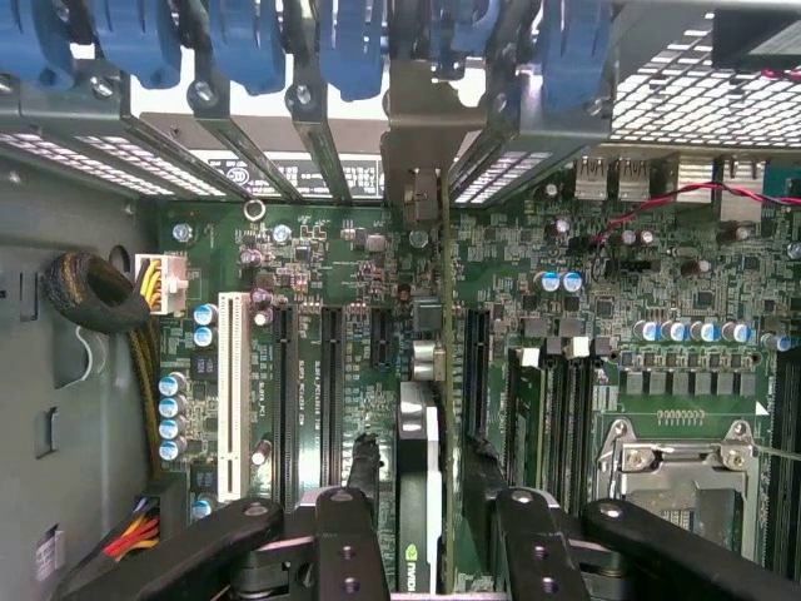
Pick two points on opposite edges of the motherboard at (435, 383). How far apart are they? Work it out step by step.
Real size ≈ 27.6 cm
Endpoints: (163, 409), (792, 350)
Apparent size = √((792 - 163)² + (409 - 350)²) = 632 px
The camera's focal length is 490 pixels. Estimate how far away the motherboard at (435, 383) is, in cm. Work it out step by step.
Distance = focal length × real size / apparent size = 490 × 27.6 / 632 = 21.4 cm
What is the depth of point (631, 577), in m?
0.092
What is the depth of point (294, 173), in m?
0.165
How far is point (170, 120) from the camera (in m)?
0.109
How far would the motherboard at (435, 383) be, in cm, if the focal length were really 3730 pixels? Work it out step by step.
Distance = focal length × real size / apparent size = 3730 × 27.6 / 632 = 162.9 cm
